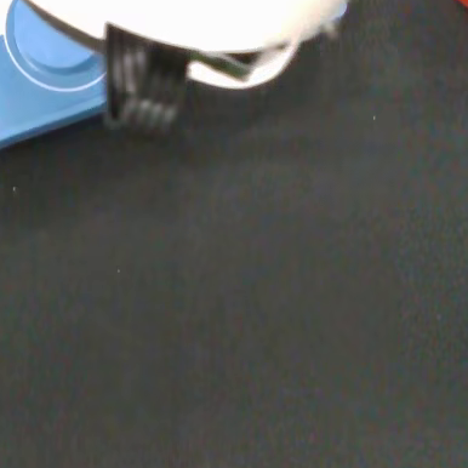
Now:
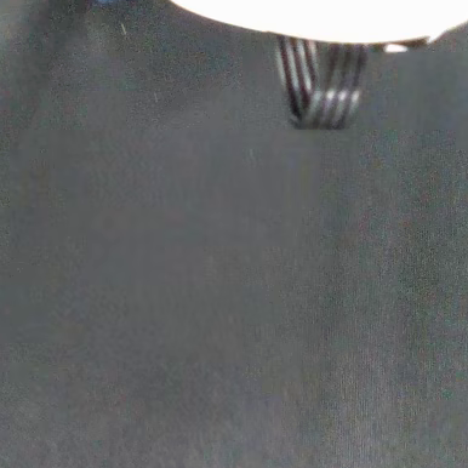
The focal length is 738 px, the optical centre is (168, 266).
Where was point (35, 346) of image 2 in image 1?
out of view
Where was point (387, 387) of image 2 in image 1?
[243, 446]
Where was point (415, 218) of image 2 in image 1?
[253, 308]
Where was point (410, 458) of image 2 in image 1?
out of view
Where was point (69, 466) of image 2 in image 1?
out of view
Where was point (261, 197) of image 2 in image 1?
[133, 301]
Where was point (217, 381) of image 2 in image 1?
[107, 455]
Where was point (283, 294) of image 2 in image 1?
[155, 377]
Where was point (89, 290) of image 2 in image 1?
out of view
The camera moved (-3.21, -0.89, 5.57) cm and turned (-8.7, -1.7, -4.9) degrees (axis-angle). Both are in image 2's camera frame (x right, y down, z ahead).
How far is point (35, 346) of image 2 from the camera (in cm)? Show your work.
Match in image 1: out of view, so can't triangulate
Depth ≈ 22.3 cm
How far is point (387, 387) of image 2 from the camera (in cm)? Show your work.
Match in image 1: (243, 446)
Lens distortion: small
With the camera's turn undone = (243, 446) rotated by (8.7, 1.7, 4.9) degrees = (252, 338)
Disparity in x = 252 - 387 = -135 px
Pixels from centre = 252 - 168 = 84 px
Depth = (focal length × move right - pixels from centre × move ahead) / disparity = (738 × (-3.21) - 84 × 5.57) / (-135) = (-2368.98 - 467.88) / (-135) = -2836.86 / (-135) = 21.0 cm
